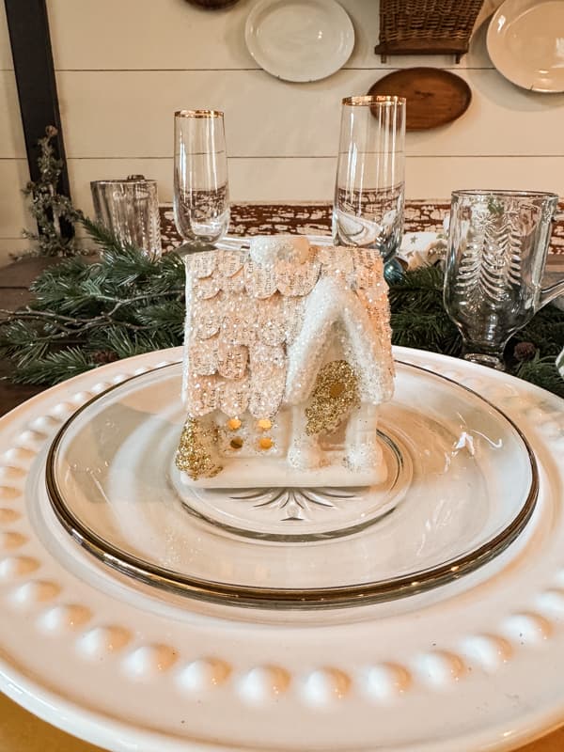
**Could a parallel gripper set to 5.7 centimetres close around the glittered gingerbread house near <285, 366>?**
No

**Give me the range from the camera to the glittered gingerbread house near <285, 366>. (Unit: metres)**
Roughly 0.386 metres

